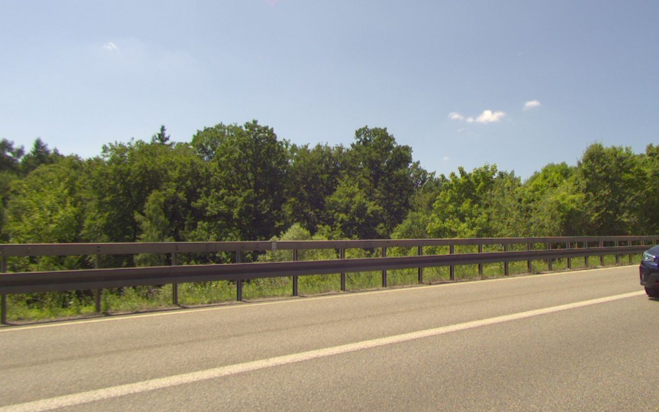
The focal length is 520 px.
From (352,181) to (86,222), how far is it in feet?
105

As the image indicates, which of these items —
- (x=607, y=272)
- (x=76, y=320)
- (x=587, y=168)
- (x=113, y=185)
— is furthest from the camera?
(x=113, y=185)

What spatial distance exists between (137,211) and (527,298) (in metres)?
56.0

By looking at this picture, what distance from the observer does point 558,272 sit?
53.1ft

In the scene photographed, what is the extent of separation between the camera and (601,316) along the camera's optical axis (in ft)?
27.0

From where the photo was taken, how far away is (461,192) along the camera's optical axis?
35.7 m

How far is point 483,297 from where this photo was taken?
10.5 metres

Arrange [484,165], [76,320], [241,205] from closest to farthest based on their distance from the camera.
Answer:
[76,320] → [484,165] → [241,205]

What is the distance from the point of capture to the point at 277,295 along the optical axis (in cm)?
1151

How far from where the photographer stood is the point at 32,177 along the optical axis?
78.4 metres

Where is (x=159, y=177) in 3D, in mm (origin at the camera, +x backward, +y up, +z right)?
(-67273, 3417, -21400)

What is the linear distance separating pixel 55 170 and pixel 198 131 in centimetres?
2045

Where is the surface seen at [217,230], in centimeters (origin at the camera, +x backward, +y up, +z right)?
(-5456, -245, -1155)

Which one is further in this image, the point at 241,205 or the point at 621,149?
the point at 241,205

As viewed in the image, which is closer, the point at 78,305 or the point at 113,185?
the point at 78,305

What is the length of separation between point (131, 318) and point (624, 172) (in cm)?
3345

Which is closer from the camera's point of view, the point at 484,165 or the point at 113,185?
the point at 484,165

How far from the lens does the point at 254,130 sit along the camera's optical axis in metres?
58.6

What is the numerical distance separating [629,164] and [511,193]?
26.8 ft

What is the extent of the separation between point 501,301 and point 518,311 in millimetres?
1094

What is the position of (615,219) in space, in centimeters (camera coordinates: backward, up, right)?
(-3226, -86, 1849)

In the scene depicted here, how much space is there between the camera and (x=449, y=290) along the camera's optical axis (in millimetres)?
11719

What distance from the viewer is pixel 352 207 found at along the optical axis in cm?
6207
